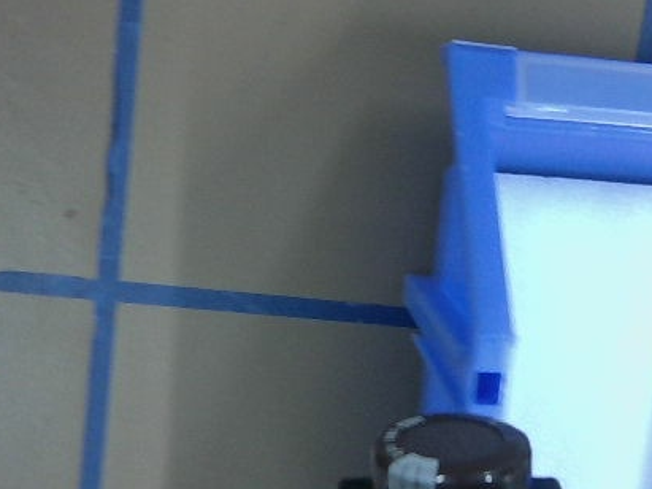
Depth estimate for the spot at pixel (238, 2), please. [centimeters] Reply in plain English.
Close to 33.2 centimeters.

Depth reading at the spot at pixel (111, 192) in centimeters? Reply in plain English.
It's about 34.3 centimeters away.

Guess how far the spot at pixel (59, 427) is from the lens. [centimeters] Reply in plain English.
Depth: 35.6 centimeters.

